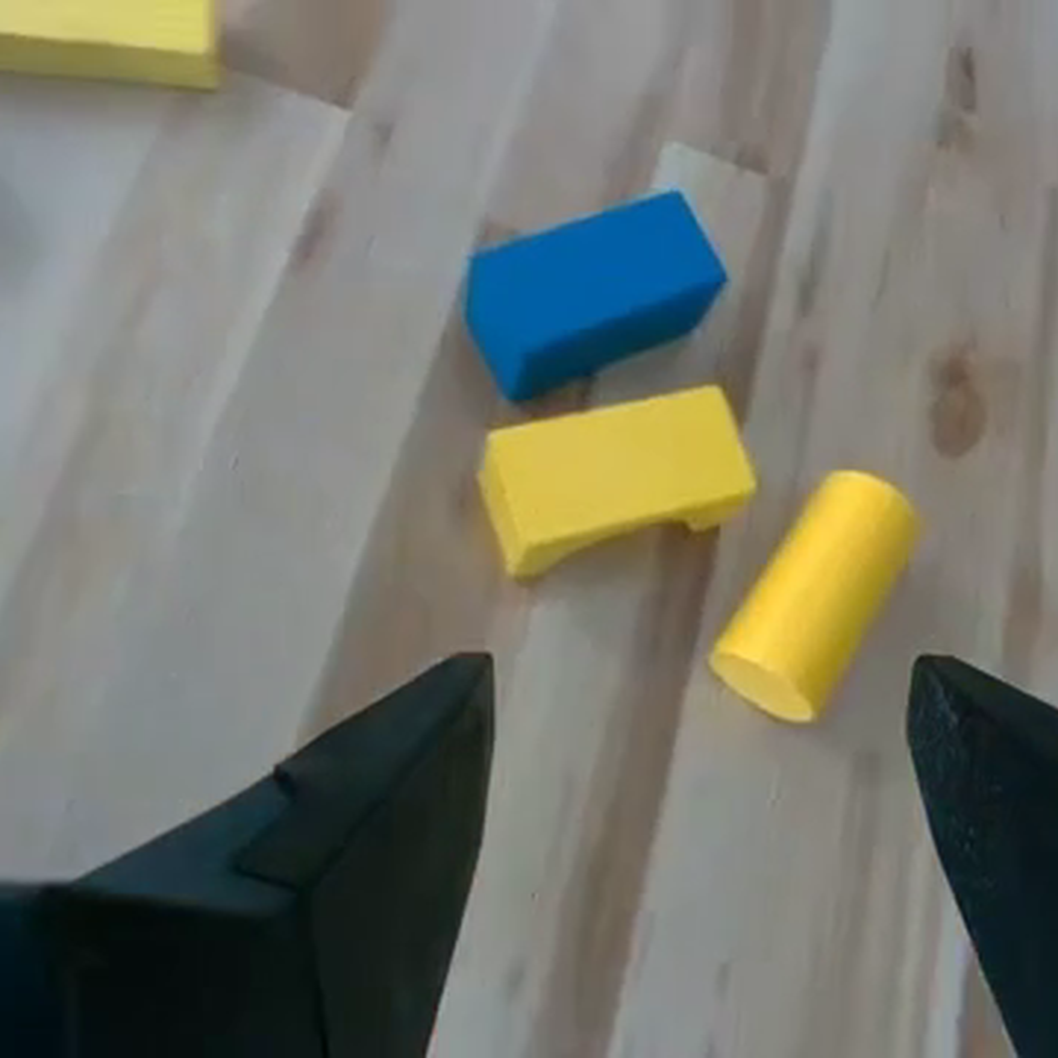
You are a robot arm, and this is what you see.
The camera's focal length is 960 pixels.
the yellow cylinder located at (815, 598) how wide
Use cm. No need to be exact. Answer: 3 cm.
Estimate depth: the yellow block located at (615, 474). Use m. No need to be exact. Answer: 0.22 m.
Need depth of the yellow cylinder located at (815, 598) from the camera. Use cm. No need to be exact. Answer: 23 cm.
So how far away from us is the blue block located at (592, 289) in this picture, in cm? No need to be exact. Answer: 23 cm.
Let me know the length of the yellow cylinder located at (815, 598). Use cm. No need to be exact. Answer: 7 cm.
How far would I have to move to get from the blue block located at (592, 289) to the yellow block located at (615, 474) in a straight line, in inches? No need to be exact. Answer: 2 in.
